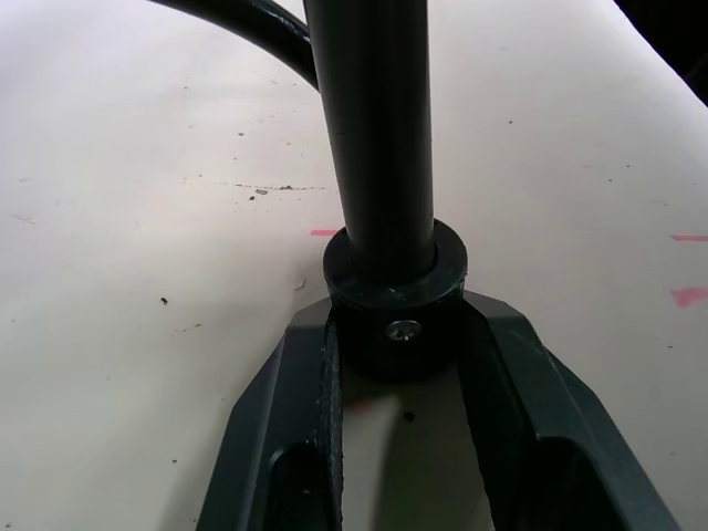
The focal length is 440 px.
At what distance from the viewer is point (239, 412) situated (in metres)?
0.065

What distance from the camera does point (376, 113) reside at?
0.203 feet

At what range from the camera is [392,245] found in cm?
7.5

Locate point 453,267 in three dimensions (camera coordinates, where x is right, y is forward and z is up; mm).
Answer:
(18, 81, 0)

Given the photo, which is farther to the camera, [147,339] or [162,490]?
[147,339]

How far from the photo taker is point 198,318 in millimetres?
109

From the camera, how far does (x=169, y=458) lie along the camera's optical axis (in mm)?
87

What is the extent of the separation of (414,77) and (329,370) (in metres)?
0.045

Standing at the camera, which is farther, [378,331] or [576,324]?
[576,324]

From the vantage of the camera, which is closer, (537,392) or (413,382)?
(537,392)

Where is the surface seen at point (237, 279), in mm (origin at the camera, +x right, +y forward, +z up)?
(-32, 117, -4)

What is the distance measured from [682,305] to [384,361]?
0.076m

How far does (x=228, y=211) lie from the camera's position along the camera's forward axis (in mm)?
134

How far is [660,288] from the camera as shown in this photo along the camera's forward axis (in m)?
0.108

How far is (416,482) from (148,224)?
10.5cm

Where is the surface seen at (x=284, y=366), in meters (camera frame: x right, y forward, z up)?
(-0.011, 0.068, -0.016)

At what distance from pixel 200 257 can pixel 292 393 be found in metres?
0.071

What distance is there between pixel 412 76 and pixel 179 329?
81mm

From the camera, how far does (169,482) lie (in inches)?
3.33

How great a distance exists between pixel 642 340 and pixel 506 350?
5.2cm

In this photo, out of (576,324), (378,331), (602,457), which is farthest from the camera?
(576,324)

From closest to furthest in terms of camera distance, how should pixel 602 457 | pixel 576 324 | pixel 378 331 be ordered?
pixel 602 457, pixel 378 331, pixel 576 324

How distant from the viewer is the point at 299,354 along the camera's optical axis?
7.0 centimetres
